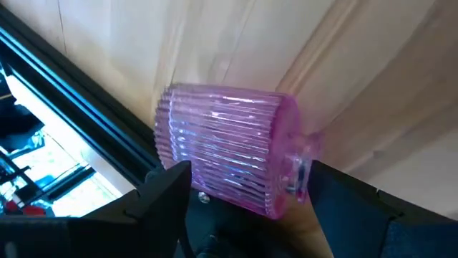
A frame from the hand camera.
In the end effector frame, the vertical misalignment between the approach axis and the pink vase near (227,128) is 2 centimetres up.
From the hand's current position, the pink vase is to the left.
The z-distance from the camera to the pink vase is 11 centimetres.
